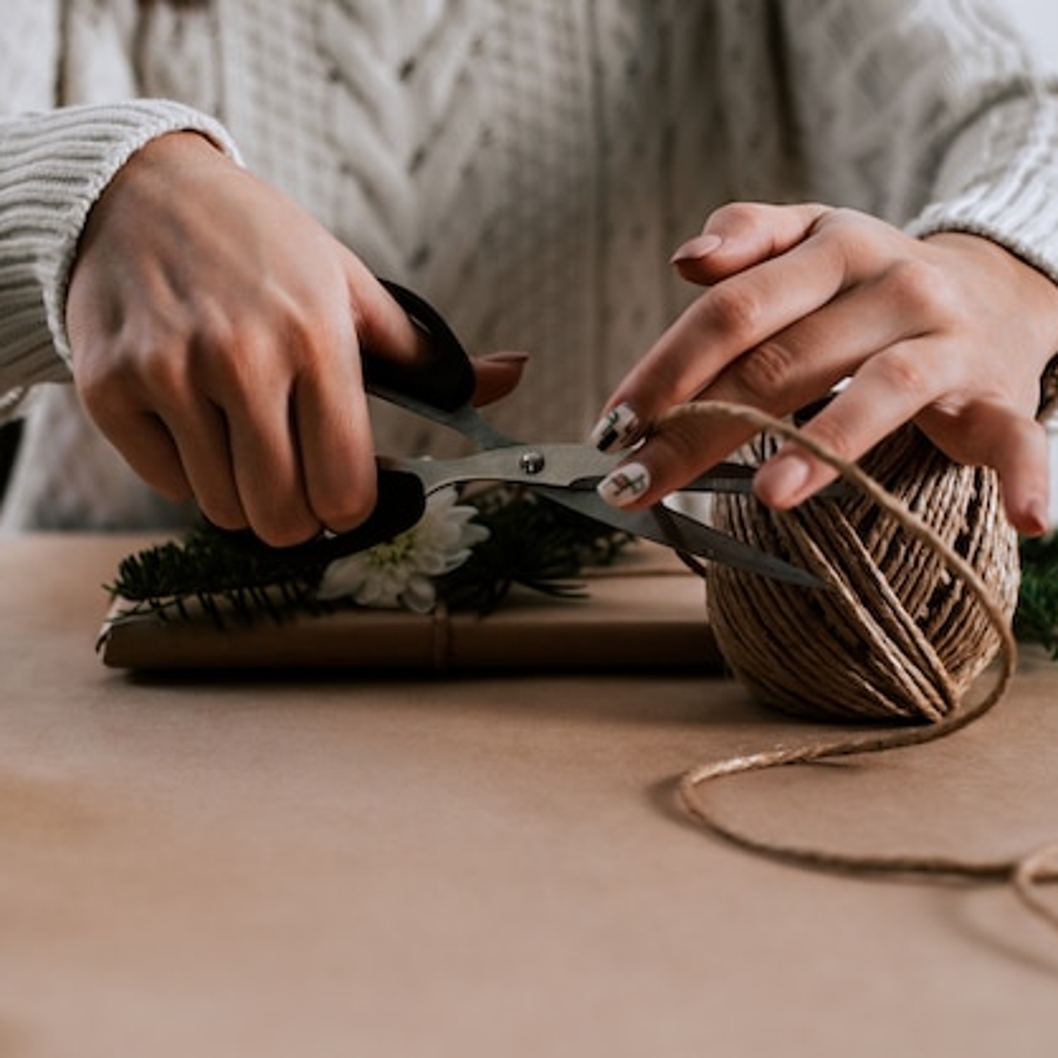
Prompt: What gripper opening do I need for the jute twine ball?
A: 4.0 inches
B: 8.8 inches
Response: A

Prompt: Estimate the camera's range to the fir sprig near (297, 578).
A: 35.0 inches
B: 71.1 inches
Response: A

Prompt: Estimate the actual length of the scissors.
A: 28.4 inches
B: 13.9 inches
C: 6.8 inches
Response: C

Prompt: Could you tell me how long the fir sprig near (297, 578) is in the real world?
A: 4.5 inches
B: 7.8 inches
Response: B

